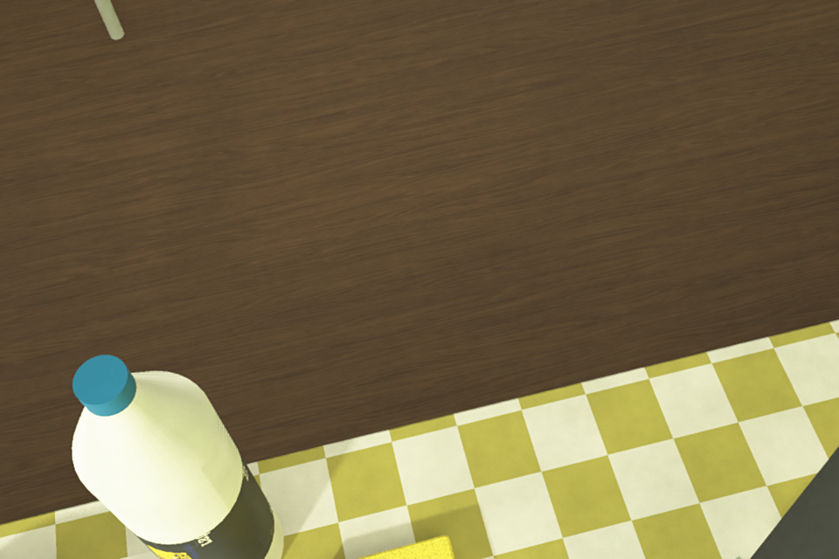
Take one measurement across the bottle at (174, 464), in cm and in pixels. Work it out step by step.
Actual size ≈ 8.4 cm
Edges: (106, 505), (227, 433)
Size in the image = sqrt((227 - 106)^2 + (505 - 433)^2) = 141 px
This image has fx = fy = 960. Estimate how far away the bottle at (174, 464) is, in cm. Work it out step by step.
Distance from the camera = focal length * actual size / size in the image = 960 * 8.4 / 141 = 57.2 cm
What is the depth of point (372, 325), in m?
1.582
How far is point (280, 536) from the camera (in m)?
0.777
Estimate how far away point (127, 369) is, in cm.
52.6
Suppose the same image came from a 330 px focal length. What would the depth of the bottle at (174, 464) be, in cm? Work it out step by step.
Distance from the camera = focal length * actual size / size in the image = 330 * 8.4 / 141 = 19.7 cm
